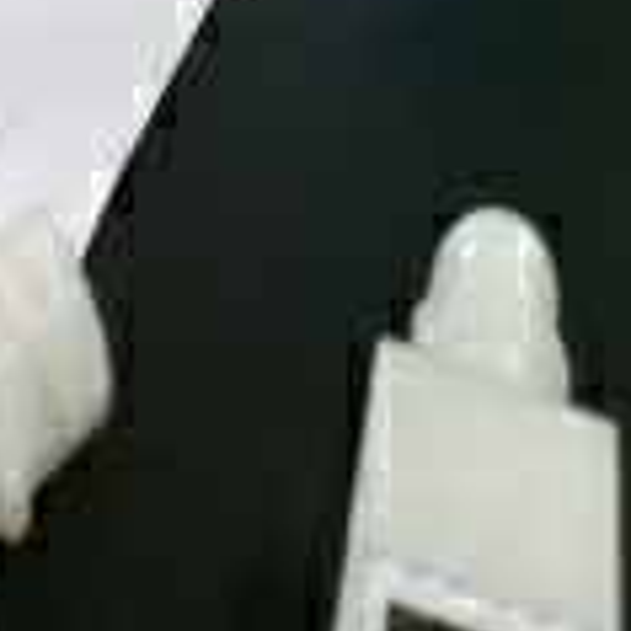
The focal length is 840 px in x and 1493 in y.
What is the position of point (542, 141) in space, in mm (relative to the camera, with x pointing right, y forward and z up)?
(47, 171, 20)

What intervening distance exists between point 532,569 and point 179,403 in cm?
6.6

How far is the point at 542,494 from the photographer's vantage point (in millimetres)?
96

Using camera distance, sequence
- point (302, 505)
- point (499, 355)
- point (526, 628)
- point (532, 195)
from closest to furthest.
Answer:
point (526, 628) < point (499, 355) < point (302, 505) < point (532, 195)

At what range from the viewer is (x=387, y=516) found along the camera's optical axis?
94mm

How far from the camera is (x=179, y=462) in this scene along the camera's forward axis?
0.133 m

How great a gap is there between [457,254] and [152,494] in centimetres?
5.0

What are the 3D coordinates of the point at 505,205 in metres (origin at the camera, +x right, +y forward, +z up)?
(0.037, 0.163, 0.012)

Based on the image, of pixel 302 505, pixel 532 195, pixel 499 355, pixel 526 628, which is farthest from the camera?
pixel 532 195

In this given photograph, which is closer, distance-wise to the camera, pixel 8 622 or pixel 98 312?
pixel 8 622

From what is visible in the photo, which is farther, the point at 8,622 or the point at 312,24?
the point at 312,24

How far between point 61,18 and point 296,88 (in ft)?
0.156

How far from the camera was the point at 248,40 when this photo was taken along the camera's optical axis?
17.9 cm

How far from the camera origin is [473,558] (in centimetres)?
9.2

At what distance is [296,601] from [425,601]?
38 mm

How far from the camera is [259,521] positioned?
129mm

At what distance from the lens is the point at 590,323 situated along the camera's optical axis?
151mm

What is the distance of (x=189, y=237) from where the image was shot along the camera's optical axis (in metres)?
0.153

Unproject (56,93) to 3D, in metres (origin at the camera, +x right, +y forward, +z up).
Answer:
(-0.049, 0.166, 0.024)

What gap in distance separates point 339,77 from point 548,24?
2.01 inches

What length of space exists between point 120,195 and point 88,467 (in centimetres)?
3.5

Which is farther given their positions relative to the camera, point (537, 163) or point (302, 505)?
point (537, 163)

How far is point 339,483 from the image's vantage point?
0.437 ft
